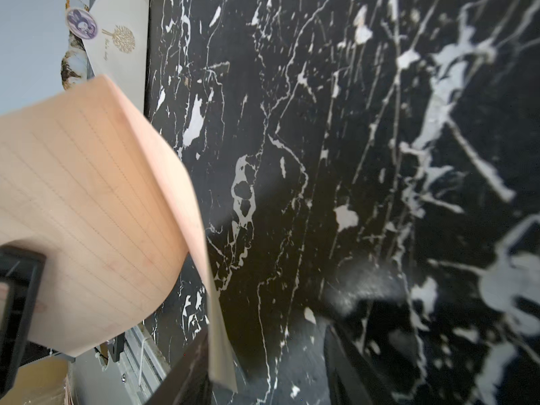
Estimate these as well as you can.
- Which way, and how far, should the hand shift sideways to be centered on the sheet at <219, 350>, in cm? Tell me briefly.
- That's 2cm to the left.
